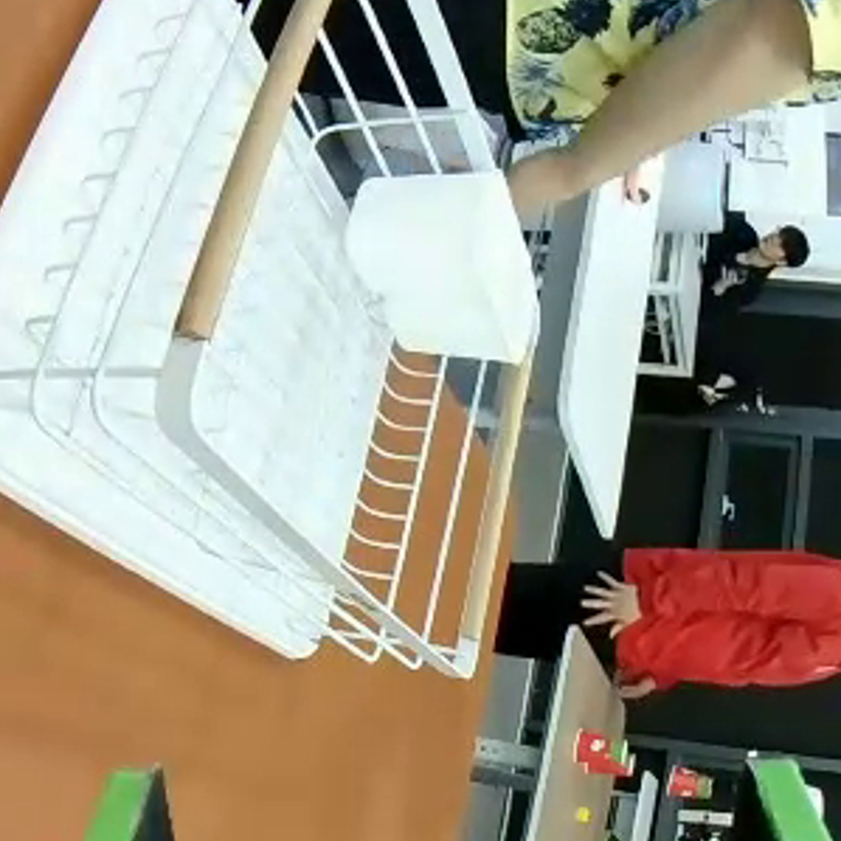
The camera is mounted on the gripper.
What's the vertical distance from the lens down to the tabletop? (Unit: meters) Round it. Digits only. 0.33
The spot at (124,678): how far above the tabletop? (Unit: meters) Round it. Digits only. 0.00
